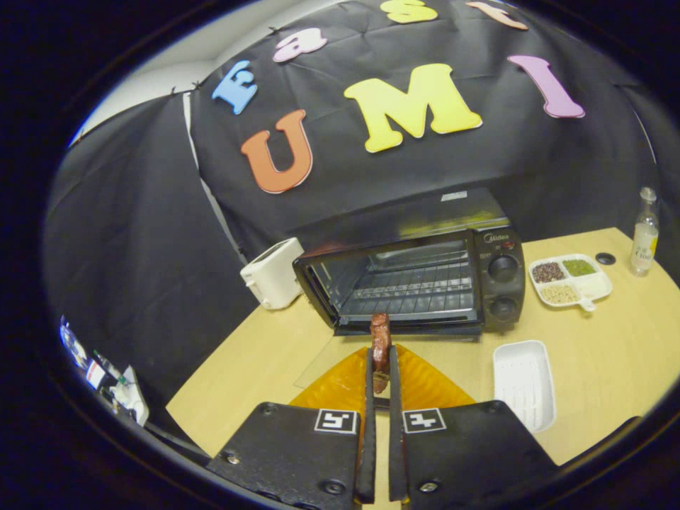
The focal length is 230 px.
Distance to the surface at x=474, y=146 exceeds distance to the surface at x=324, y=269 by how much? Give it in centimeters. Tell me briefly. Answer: By about 7.5 centimeters.
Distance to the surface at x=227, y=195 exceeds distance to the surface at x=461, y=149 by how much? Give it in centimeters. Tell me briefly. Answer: By about 38.8 centimeters.
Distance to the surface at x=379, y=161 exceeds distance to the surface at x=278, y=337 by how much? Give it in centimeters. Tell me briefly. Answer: By about 9.5 centimeters.
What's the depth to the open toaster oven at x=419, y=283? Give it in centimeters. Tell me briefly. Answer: Close to 43.2 centimeters.
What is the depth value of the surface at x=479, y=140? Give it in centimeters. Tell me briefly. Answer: I'd say 46.5 centimeters.
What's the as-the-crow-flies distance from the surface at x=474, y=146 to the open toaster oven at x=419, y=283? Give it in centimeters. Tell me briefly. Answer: It's about 46.5 centimeters.
